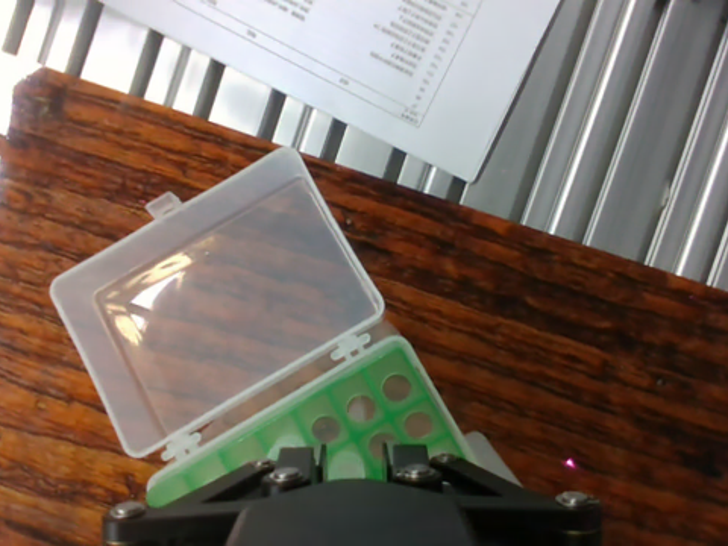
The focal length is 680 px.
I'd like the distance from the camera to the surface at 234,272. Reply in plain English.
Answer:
The surface at 234,272 lies at roughly 40.5 cm from the camera.
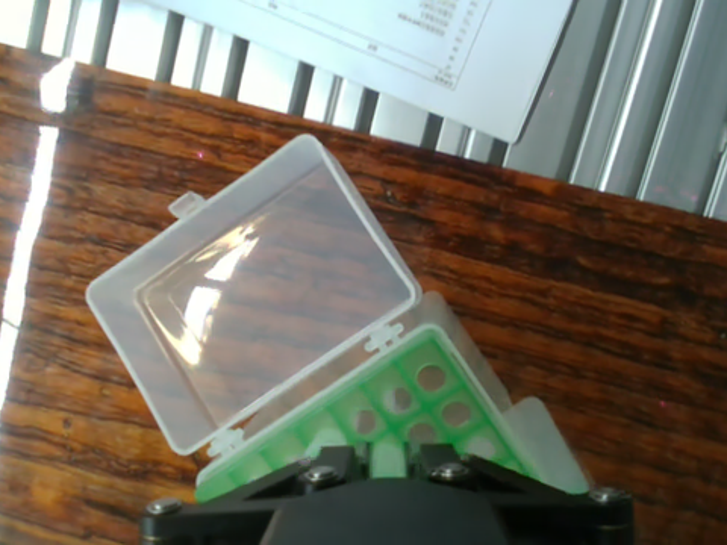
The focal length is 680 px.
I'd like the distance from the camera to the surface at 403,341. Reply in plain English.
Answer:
The surface at 403,341 lies at roughly 28.0 cm from the camera.
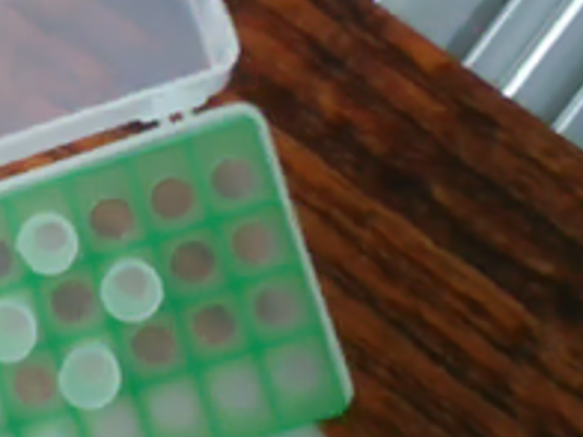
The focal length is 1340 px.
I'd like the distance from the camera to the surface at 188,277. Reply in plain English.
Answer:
The surface at 188,277 lies at roughly 34.8 cm from the camera.
